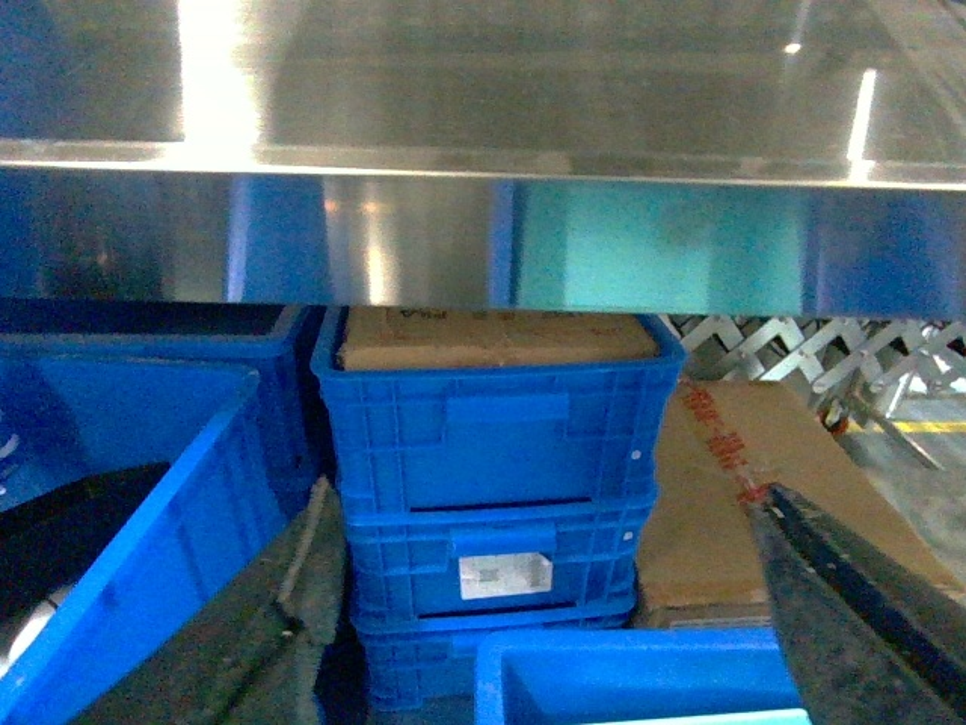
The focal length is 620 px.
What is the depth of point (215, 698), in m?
0.062
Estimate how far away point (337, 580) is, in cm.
10.6
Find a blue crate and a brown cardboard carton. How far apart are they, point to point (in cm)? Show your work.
Blue crate: pixel (427, 438), depth ~ 53.7 cm
Brown cardboard carton: pixel (387, 339), depth ~ 54.5 cm
Offset across the image ~ 9.5 cm
Depth offset = 54.5 - 53.7 = 0.8 cm
Total distance = sqrt(offset across the image**2 + depth offset**2) = sqrt(9.5**2 + 0.8**2) = 9.5 cm
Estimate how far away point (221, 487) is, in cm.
44.8
